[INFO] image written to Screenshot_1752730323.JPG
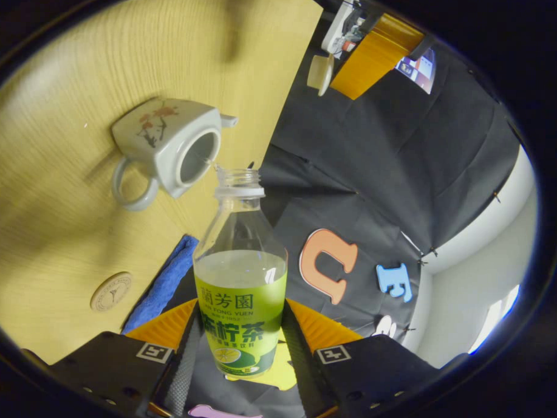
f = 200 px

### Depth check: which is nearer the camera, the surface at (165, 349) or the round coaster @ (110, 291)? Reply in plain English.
Closer: the surface at (165, 349)

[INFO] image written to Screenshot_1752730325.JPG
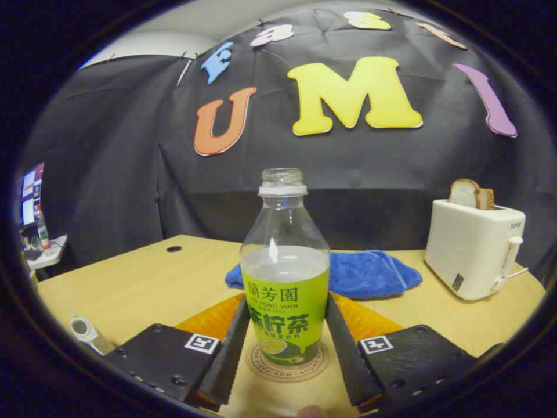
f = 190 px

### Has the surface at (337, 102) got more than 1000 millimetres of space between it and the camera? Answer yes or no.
No

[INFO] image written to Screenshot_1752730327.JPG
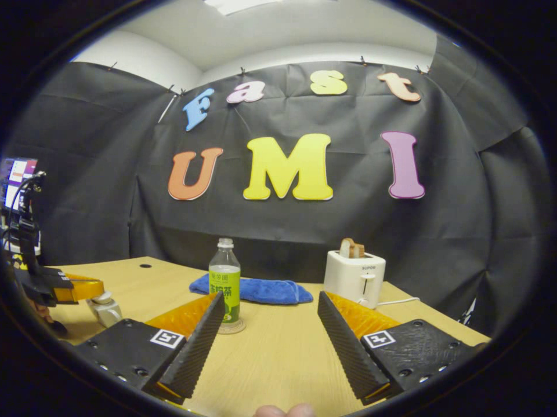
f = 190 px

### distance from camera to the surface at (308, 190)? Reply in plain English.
Estimated at 679 millimetres.

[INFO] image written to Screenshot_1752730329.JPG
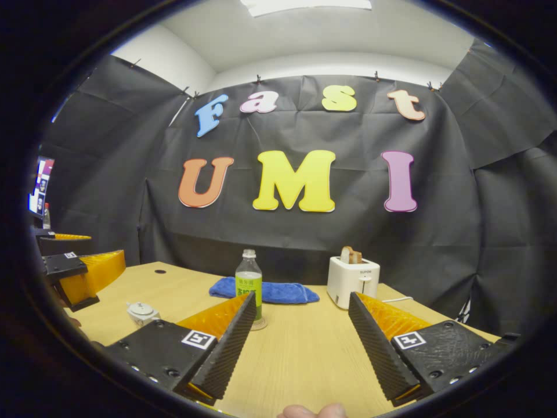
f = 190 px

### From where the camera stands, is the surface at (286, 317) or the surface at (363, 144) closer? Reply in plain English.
The surface at (286, 317), by the look of it.

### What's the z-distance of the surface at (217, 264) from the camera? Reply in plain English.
About 812 millimetres.

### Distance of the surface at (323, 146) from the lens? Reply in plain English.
About 821 millimetres.

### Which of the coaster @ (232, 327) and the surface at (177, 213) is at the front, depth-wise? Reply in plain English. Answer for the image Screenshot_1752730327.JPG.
It's the coaster @ (232, 327).

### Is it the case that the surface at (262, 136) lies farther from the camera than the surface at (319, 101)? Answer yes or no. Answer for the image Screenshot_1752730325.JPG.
Yes

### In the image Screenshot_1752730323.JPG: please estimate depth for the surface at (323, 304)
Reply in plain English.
It's about 701 millimetres away.

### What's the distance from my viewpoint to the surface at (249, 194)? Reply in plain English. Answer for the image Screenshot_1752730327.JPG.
The camera is 747 millimetres from the surface at (249, 194).

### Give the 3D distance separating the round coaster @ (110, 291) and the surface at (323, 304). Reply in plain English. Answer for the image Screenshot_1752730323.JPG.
Straight line: 747 millimetres.

